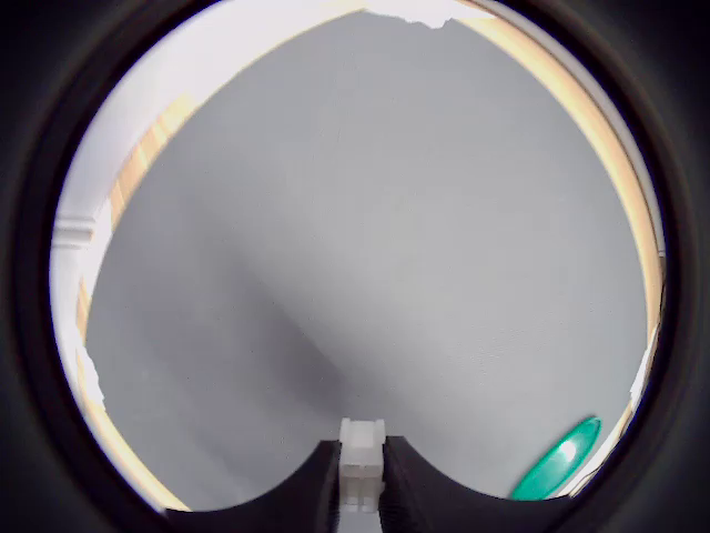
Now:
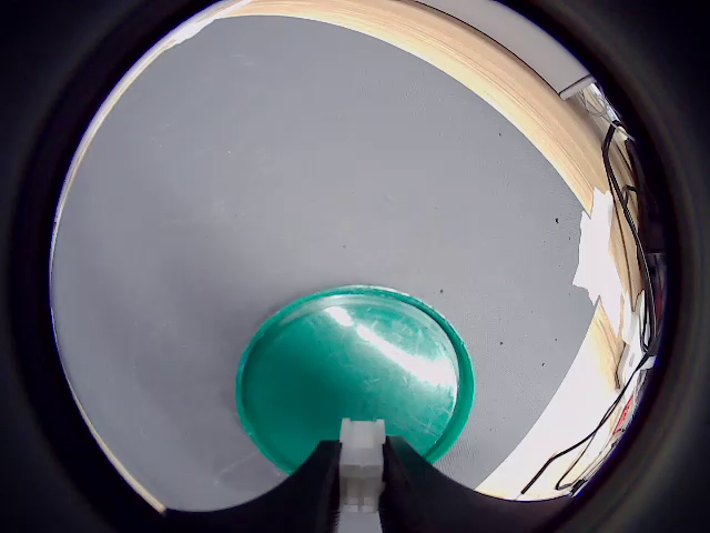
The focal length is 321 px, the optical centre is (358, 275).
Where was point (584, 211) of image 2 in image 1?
[647, 347]
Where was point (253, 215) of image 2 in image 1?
[579, 387]
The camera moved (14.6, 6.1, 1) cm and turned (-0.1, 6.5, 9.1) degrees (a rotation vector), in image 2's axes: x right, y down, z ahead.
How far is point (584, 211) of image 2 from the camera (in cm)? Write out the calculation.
Match in image 1: (647, 347)
Lens distortion: too large to triangulate
Depth by eye ≈ 11.7 cm
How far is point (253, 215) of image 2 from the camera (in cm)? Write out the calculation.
Match in image 1: (579, 387)
Lens distortion: too large to triangulate
Depth by eye ≈ 10.4 cm
